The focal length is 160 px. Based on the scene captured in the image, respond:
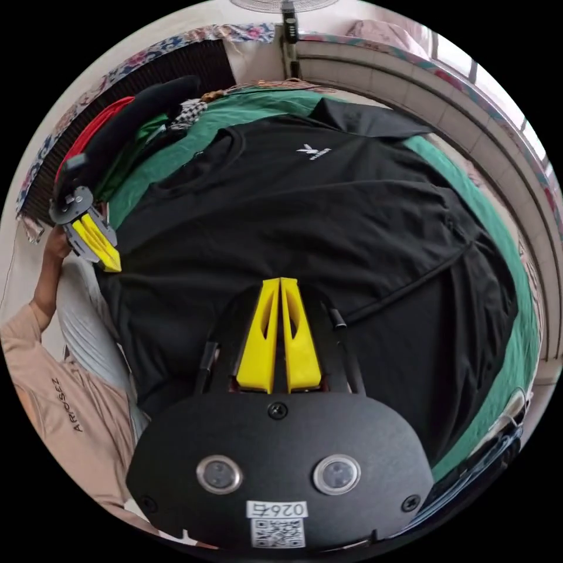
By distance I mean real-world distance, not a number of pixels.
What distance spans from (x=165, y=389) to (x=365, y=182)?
0.465m

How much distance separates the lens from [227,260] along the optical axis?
0.728 ft

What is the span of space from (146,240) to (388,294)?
408 millimetres

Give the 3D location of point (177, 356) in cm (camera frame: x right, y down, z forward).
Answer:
(-14.7, 9.7, 18.6)

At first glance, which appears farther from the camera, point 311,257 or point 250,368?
point 311,257

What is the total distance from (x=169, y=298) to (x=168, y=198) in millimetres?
212

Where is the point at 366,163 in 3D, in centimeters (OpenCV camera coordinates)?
(15.9, -23.5, 24.5)

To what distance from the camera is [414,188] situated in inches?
8.88

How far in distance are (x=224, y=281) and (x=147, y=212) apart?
26.0 cm

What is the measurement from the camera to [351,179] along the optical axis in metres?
0.237

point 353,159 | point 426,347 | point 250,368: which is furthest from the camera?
point 353,159

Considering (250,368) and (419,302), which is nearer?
(250,368)

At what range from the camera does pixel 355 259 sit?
209mm

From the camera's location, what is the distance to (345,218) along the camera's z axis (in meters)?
0.222

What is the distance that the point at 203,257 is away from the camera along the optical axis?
0.224 m

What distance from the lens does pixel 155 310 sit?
202 millimetres

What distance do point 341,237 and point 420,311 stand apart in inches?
6.19

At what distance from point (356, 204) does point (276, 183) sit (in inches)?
5.25

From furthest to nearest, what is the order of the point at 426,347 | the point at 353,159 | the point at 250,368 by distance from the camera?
the point at 353,159 > the point at 426,347 > the point at 250,368

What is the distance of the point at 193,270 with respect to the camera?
22.0 centimetres

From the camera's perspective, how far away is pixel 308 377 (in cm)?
6.1

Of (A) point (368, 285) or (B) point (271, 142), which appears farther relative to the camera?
(B) point (271, 142)

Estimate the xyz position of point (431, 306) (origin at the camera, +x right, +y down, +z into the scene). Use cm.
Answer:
(21.9, 3.1, 18.6)
